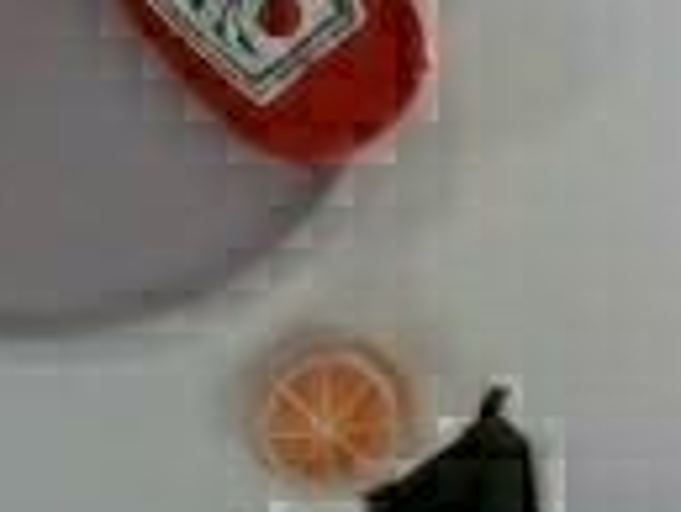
the orange slice at column 329, row 414 camera range (centimetres) ... 54.8
the spot at column 108, row 102 distance from lens (centimetres) ... 53.1
camera range to the spot at column 667, row 282 (centimetres) ... 54.4
distance camera to the spot at column 440, row 208 (centimetres) ... 54.7
the spot at column 366, row 292 camera depth (centimetres) ... 55.1
the spot at column 71, row 171 camera range (centimetres) ... 53.0
